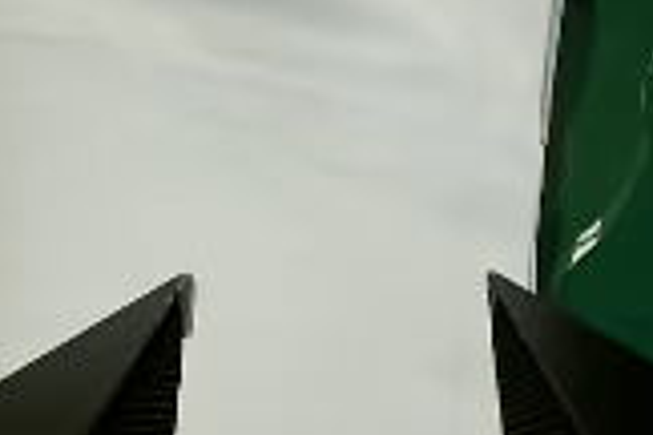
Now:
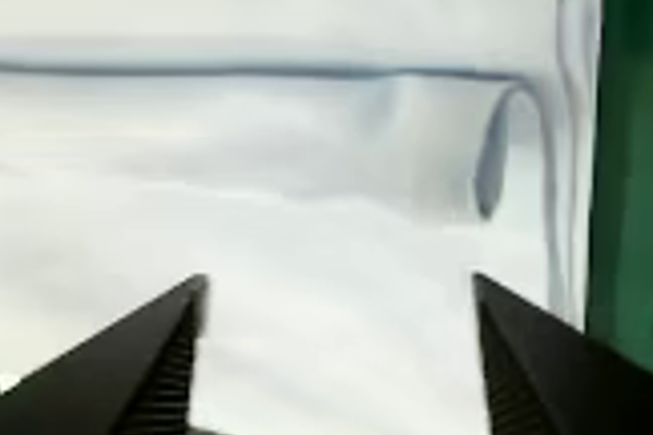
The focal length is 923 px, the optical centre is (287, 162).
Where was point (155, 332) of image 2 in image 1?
on the gripper
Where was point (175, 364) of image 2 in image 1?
on the gripper
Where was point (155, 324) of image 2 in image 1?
on the gripper
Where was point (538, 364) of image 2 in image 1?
on the gripper
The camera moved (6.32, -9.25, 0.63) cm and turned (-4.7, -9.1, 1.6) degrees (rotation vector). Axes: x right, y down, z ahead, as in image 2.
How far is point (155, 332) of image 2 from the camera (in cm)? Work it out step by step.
Same point in image 1: it moves with the camera, so can't triangulate
Depth ≈ 13.8 cm
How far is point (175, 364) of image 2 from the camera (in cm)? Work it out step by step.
Same point in image 1: it moves with the camera, so can't triangulate
Depth ≈ 14.4 cm
